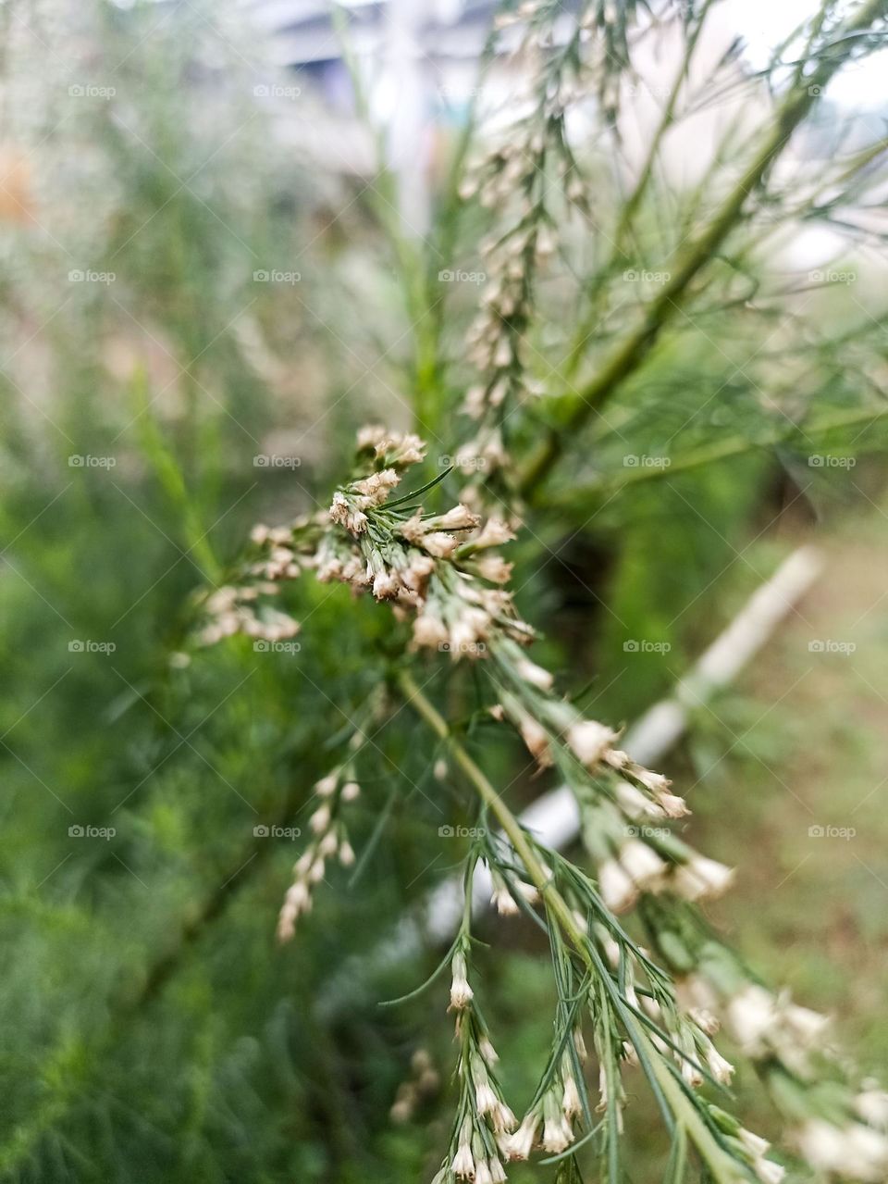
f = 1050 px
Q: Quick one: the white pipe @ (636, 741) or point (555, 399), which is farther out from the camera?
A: the white pipe @ (636, 741)
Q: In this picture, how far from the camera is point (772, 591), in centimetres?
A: It's 71.4 centimetres away.
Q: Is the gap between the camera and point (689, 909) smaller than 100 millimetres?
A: no
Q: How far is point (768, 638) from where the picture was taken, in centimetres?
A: Roughly 70.6 centimetres from the viewpoint.
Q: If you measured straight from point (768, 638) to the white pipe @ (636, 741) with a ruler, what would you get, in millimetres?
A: About 162 millimetres, straight-line.
